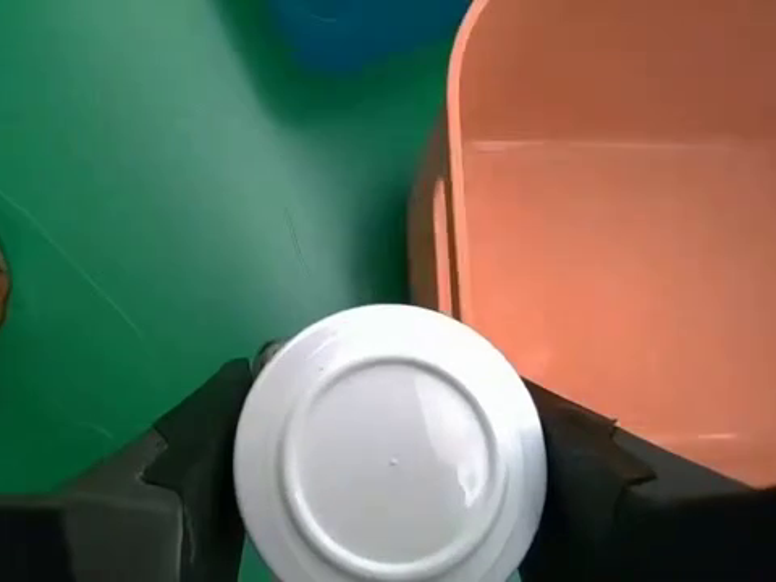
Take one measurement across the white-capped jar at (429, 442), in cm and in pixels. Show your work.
Real size ≈ 4.5 cm
Endpoints: (235, 442), (544, 442)
Size in the image = 544 − 235 = 309 px
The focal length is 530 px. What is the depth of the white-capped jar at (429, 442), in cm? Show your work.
Distance from the camera = focal length × real size / size in the image = 530 × 4.5 / 309 = 7.7 cm
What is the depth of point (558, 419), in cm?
7.8
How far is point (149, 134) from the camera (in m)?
0.197
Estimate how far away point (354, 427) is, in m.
0.073
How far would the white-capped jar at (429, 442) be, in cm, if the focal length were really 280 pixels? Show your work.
Distance from the camera = focal length × real size / size in the image = 280 × 4.5 / 309 = 4.1 cm
